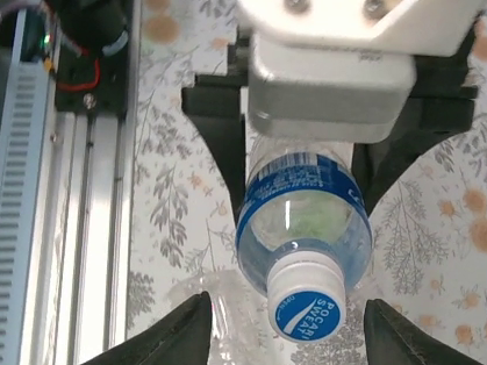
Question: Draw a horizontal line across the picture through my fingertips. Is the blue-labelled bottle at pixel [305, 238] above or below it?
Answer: above

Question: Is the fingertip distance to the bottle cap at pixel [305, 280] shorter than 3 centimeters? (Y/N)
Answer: Y

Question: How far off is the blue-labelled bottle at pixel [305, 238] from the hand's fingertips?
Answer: 52 millimeters

